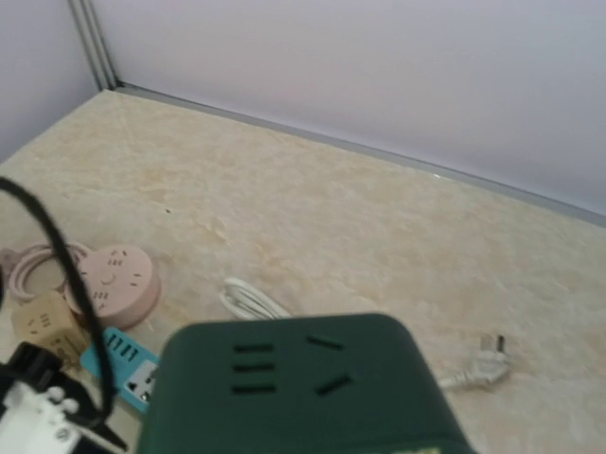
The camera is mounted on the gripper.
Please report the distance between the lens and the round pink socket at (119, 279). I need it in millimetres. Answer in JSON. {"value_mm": 494}
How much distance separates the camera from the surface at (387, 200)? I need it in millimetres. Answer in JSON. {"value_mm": 585}
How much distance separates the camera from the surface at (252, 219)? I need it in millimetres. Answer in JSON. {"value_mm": 582}
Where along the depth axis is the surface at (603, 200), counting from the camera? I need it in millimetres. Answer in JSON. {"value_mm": 540}
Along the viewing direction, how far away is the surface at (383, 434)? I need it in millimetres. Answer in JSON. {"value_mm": 68}
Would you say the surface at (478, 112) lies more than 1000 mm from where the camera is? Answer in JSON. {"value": false}
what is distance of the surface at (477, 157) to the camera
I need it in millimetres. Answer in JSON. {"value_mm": 606}
